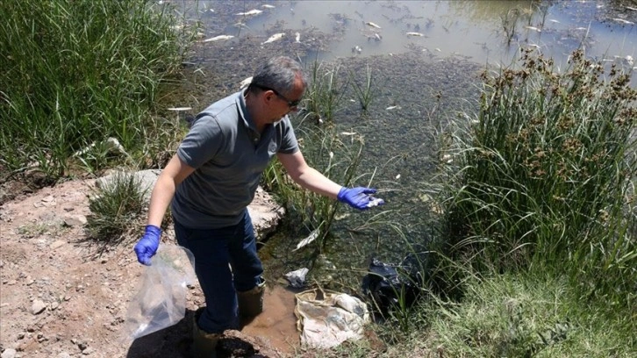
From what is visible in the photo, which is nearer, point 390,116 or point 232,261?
point 232,261

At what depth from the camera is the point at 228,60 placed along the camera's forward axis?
701cm

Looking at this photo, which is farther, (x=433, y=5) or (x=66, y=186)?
(x=433, y=5)

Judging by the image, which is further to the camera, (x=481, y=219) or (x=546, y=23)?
(x=546, y=23)

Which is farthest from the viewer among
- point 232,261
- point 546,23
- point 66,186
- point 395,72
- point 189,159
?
point 546,23

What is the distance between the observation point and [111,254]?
380 centimetres

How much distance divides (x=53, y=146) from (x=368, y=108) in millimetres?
2972

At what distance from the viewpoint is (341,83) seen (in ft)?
21.2

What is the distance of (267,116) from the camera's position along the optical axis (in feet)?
8.48

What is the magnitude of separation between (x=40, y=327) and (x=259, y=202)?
5.95ft

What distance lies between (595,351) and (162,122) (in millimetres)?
4004

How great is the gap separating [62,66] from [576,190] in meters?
4.10

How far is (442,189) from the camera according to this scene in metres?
4.00

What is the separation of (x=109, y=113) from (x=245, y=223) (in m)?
2.27

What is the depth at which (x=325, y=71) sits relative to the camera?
665 cm

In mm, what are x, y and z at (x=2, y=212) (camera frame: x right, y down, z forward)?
(-2210, 236, 4094)

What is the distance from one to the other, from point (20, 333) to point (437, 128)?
3.86 meters

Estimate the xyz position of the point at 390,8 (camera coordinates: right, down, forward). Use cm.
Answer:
(107, -255, 875)

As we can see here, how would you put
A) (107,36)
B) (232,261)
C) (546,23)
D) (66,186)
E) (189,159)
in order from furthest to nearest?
(546,23)
(107,36)
(66,186)
(232,261)
(189,159)

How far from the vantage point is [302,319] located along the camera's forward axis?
373cm

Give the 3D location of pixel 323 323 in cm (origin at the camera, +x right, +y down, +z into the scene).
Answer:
(3, 90, 366)

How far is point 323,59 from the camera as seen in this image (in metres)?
7.07

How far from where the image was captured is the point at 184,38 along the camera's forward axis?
6.93 m
